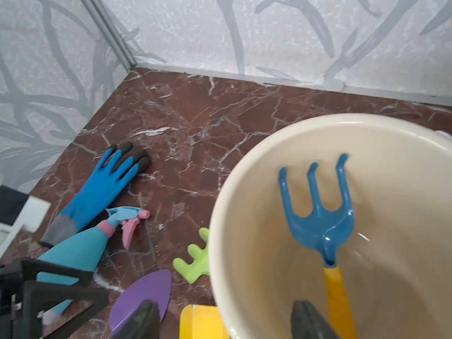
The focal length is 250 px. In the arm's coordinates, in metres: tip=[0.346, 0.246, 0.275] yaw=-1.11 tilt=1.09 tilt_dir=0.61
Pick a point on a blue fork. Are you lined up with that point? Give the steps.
Blue fork: pixel (317, 215)
Where the gripper would land if lowered vertically: (265, 330)
Error right in the image ~ 0.058 m
Error up in the image ~ 0.101 m
Image right, in the arm's axes = (cos(yaw), sin(yaw)) = (cos(-1.11), sin(-1.11)) = (0.445, -0.896)
Image up, in the arm's axes = (-sin(yaw), cos(yaw)) = (0.896, 0.445)
Move = error right * image right + error up * image up = 0.058 * (0.445, -0.896) + 0.101 * (0.896, 0.445) = (0.116, -0.007) m
Target = tip + move = (0.346, 0.246) + (0.116, -0.007) = (0.462, 0.239) m
Length of the move = sqrt(0.116**2 + (-0.007)**2) = 0.116 m
Lined up (within 0.02 m)? 0.116 >= 0.02, so no
